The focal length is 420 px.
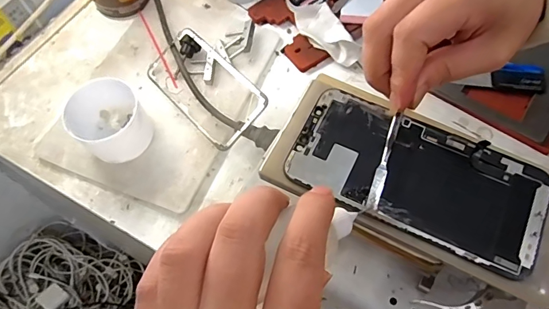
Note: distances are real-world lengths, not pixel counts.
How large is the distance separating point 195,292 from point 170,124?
0.297 metres

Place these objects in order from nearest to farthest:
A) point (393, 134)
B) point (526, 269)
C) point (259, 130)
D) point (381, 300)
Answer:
1. point (526, 269)
2. point (393, 134)
3. point (381, 300)
4. point (259, 130)

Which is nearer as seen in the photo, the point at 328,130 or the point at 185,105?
the point at 328,130

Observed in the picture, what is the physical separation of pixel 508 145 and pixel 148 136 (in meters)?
0.361

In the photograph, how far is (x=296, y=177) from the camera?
237 mm

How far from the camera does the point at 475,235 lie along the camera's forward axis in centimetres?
21.8

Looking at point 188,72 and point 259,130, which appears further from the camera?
point 188,72

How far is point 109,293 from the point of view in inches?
33.21

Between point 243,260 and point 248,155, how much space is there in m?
0.262

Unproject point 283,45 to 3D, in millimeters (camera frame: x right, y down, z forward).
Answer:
(11, -122, 480)

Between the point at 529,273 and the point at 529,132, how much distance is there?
0.248 meters

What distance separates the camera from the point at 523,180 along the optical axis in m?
0.231

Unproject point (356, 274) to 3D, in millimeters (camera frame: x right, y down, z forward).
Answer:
(56, 81, 278)

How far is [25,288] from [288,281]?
827 mm

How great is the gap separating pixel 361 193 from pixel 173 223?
215 millimetres

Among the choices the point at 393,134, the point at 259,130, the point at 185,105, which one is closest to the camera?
the point at 393,134

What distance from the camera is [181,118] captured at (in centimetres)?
43.0

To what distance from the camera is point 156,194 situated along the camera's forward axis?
0.392 metres

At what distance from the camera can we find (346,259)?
11.07 inches

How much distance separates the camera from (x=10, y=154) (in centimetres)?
42.6

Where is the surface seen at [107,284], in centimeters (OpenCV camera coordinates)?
(-33.6, 26.3, 84.8)

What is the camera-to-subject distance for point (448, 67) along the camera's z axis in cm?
24.6

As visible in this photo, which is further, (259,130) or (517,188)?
(259,130)
